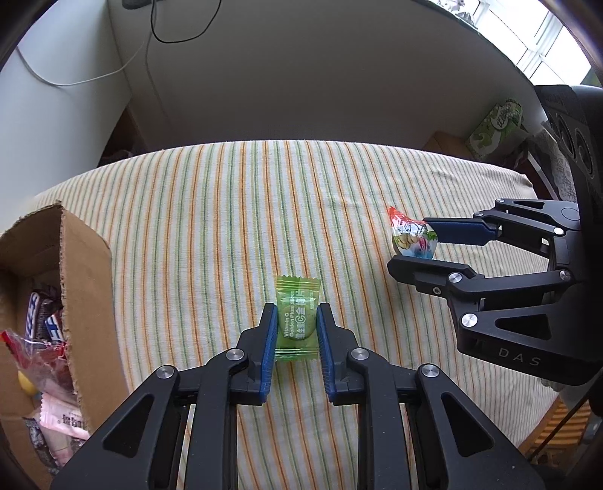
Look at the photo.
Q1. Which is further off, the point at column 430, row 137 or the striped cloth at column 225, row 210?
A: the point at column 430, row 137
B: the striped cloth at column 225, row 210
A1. A

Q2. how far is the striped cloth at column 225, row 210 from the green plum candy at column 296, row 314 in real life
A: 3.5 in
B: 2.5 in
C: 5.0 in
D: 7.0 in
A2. A

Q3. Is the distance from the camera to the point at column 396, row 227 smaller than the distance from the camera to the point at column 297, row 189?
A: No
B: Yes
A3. B

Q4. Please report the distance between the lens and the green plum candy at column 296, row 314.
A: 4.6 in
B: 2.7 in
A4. A

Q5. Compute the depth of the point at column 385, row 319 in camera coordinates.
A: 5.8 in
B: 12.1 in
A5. A

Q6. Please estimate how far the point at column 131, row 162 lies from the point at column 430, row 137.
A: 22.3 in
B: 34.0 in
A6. B

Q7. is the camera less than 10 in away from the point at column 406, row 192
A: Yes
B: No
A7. A

